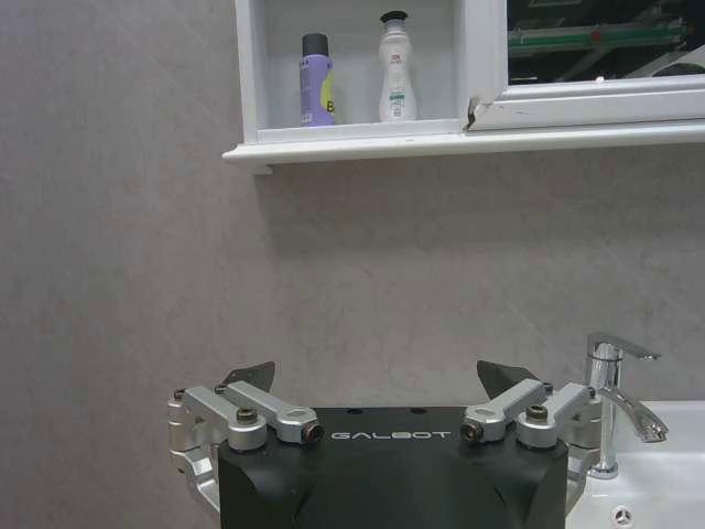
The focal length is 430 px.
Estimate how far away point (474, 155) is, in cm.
58.8
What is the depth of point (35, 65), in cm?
66.1
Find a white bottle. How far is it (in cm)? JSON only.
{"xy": [396, 67], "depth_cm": 55.8}
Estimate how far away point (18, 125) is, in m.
0.672
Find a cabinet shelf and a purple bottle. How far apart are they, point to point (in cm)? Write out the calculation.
Cabinet shelf: at (364, 143), depth ≈ 51.6 cm
Purple bottle: at (315, 81), depth ≈ 55.4 cm
Offset in the image plane ≈ 11.1 cm
Depth offset = 55.4 - 51.6 = 3.8 cm
Distance = sqrt(offset in the image plane^2 + depth offset^2) = sqrt(11.1^2 + 3.8^2) = 11.7 cm
